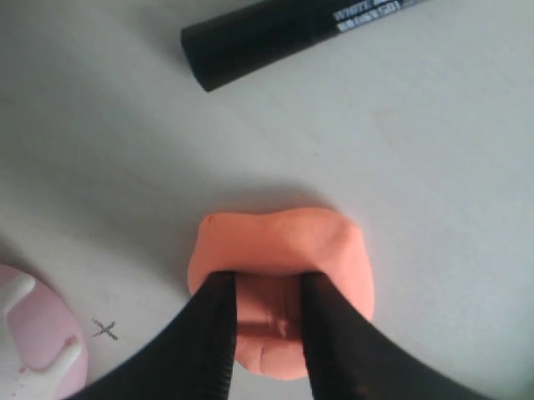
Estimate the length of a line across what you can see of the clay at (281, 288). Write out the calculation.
Physical span ≈ 4.8 cm
Opposite edges: (276, 212), (287, 379)
Span in pixels = sqrt((287 - 276)^2 + (379 - 212)^2) = 167 px
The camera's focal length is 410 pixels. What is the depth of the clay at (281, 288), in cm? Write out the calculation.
Depth = focal length * physical span / span in pixels = 410 * 4.8 / 167 = 11.8 cm
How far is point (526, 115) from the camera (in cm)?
11.7
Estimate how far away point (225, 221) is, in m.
0.12
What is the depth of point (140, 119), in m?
0.12
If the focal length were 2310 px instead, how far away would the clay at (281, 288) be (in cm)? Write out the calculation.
Depth = focal length * physical span / span in pixels = 2310 * 4.8 / 167 = 66.4 cm
